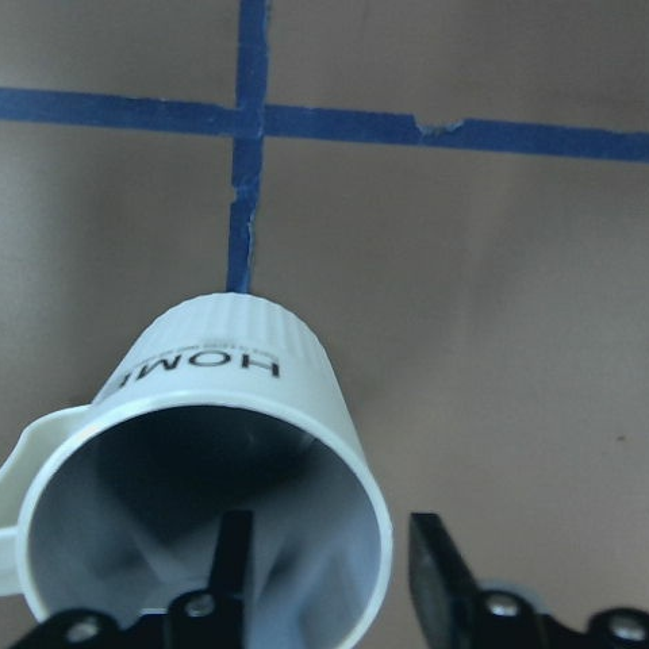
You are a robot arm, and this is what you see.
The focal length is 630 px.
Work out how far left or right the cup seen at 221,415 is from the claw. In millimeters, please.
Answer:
Left 35 millimeters.
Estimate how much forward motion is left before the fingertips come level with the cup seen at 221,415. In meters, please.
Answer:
0.068 meters.
